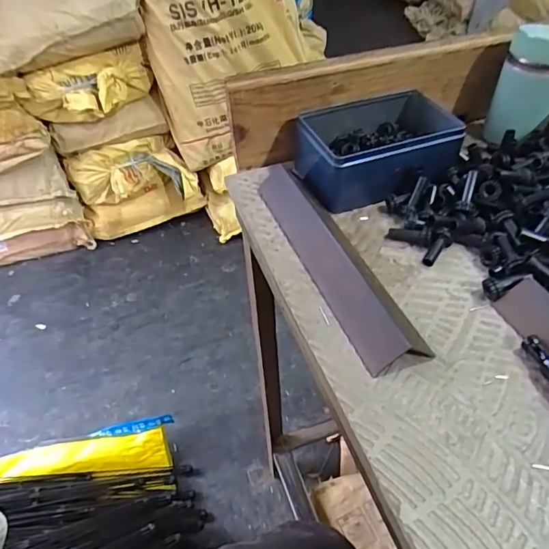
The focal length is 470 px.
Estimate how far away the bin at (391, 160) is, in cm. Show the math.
Endpoints: (294, 169), (465, 131)
Physical size ≈ 17.8 cm
Size in pixels = √((465 - 294)² + (169 - 131)²) = 175 px
Depth = focal length × physical size / size in pixels = 470 × 17.8 / 175 = 47.8 cm
